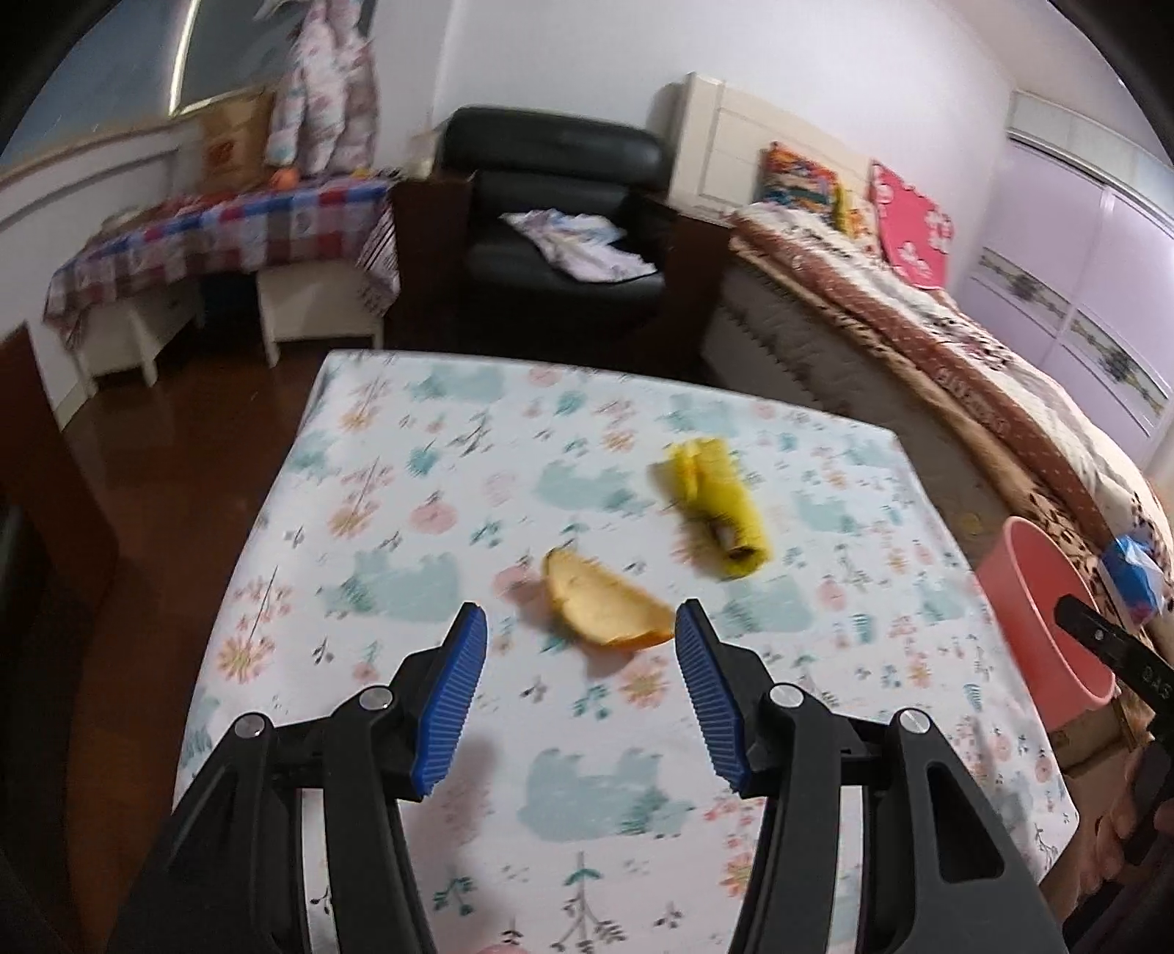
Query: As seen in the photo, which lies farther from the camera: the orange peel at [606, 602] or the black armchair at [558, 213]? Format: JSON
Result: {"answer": "black armchair"}
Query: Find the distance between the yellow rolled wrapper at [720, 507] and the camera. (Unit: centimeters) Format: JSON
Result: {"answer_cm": 24.5}
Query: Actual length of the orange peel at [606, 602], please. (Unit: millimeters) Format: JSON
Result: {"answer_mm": 61}
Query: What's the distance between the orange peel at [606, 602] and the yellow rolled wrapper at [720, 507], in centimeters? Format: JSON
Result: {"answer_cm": 9.2}
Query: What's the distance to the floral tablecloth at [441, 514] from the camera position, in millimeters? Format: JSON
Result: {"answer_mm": 228}
